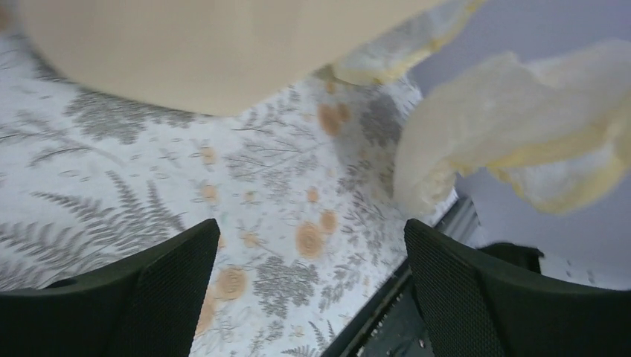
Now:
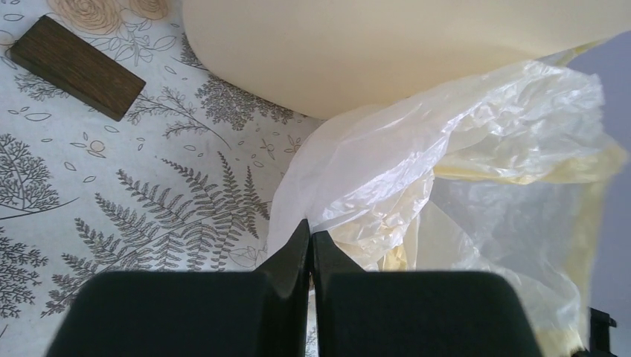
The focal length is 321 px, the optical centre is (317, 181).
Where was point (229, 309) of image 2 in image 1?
on the gripper
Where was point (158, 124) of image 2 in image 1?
[19, 154]
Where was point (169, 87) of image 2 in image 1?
[25, 109]
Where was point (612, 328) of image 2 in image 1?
[540, 258]
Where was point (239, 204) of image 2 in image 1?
[145, 224]
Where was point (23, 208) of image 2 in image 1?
out of view
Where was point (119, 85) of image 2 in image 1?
out of view
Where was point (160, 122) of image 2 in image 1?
[21, 151]
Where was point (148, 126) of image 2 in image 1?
[4, 158]
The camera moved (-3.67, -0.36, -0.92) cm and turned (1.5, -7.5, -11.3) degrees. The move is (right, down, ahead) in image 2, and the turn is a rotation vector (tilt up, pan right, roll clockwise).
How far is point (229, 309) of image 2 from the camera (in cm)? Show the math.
In image 1: it moves with the camera, so can't triangulate
Depth ~ 3.2 cm
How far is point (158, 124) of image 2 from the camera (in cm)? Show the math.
In image 1: (19, 154)
Lens distortion: small
Corrected for the turn = (19, 154) rotated by (-1.5, 7.5, 11.3) degrees = (99, 117)
Parallax in x = 99 - 158 = -59 px
Pixels from centre = 99 - 317 = -218 px
Depth = (focal length * move right - pixels from centre * move ahead) / parallax = (321 * (-3.67) - (-218) * (-0.92)) / (-59) = (-1178.07 - 200.56) / (-59) = -1378.63 / (-59) = 23.4 cm
